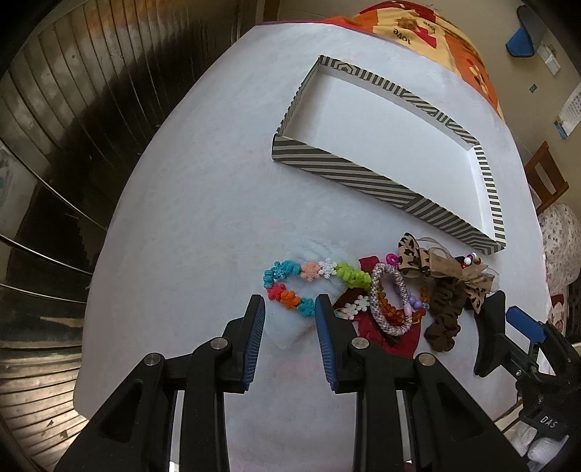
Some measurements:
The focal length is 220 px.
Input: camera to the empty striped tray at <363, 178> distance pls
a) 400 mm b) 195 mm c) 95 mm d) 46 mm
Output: b) 195 mm
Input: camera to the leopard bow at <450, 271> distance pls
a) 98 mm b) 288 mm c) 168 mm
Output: c) 168 mm
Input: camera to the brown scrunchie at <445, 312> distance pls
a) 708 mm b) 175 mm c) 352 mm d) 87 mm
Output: b) 175 mm
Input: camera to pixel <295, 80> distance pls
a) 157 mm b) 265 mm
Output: b) 265 mm
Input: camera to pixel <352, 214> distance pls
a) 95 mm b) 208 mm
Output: b) 208 mm
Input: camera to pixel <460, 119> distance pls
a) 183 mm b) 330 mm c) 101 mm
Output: b) 330 mm
